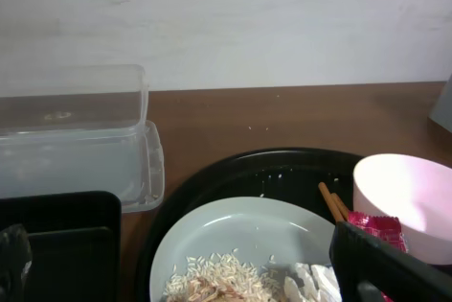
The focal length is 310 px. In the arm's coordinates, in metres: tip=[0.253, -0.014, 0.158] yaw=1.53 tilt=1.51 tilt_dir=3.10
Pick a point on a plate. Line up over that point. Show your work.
Plate: at (259, 235)
Spot straight below the gripper: below the image
Offset right in the image ≈ 0.077 m
Offset up in the image ≈ 0.148 m
Image right, in the arm's axes = (cos(yaw), sin(yaw)) = (cos(1.53), sin(1.53)) = (0.041, 0.999)
Image up, in the arm's axes = (-sin(yaw), cos(yaw)) = (-0.999, 0.041)
Move = offset right * image right + offset up * image up = 0.077 * (0.041, 0.999) + 0.148 * (-0.999, 0.041) = (-0.145, 0.083) m
Target = tip + move = (0.253, -0.014) + (-0.145, 0.083) = (0.108, 0.069) m
Length of the move = sqrt((-0.145)^2 + 0.083^2) = 0.167 m
Lined up before the move (within 0.02 m)? 0.167 >= 0.02, so no
